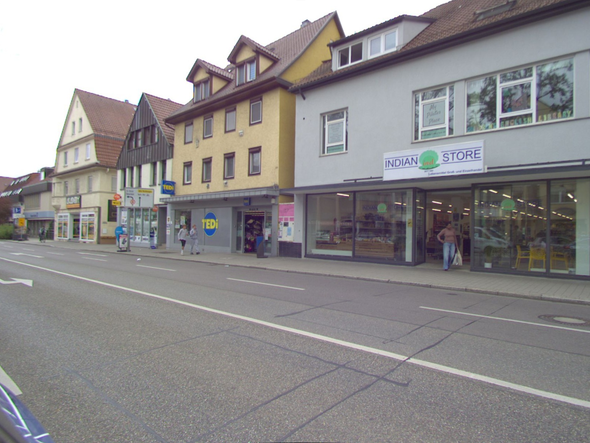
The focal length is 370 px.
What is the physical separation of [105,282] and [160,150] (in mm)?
18787

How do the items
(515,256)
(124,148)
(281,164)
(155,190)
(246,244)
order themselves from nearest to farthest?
(515,256)
(281,164)
(246,244)
(155,190)
(124,148)

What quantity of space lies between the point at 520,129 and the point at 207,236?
17.1 metres

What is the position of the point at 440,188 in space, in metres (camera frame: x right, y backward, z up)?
(5.68, -14.24, 1.25)

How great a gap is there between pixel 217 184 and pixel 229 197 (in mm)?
2419

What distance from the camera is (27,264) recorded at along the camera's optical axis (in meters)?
14.4

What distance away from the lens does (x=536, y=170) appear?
10.3 meters

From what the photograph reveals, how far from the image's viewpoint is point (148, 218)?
2795 cm

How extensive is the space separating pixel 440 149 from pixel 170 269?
33.9ft

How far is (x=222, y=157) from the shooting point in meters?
22.0

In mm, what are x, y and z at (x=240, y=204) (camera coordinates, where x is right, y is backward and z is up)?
(-3006, -20536, 923)

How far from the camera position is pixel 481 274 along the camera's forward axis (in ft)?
38.2

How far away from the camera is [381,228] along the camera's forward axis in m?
21.9

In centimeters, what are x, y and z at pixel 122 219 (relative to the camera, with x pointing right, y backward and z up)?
(-1436, -3101, 19)

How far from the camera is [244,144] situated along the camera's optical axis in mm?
20642

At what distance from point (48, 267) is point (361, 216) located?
14.7m

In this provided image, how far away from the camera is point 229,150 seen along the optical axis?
70.6 ft

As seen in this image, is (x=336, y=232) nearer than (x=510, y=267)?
No

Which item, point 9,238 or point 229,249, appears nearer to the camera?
point 229,249

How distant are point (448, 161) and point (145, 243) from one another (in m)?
23.1

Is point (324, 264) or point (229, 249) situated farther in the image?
point (229, 249)

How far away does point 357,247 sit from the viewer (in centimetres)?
1633

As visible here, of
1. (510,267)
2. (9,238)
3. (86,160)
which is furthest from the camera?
(9,238)
